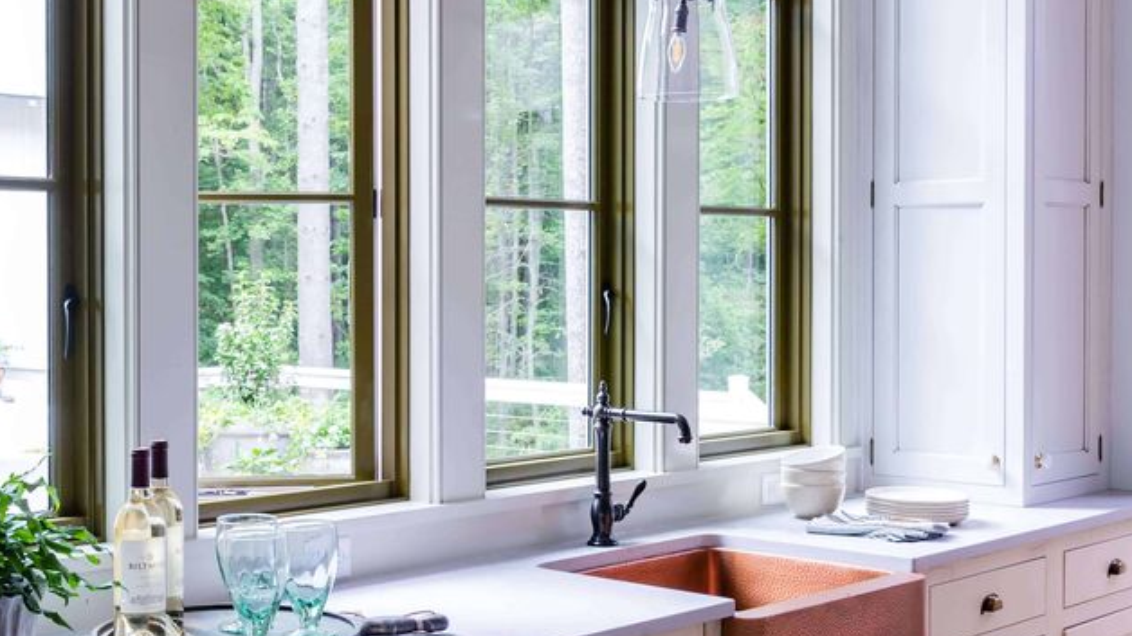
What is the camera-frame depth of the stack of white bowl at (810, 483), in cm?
343.2
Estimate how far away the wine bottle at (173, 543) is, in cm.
223.4
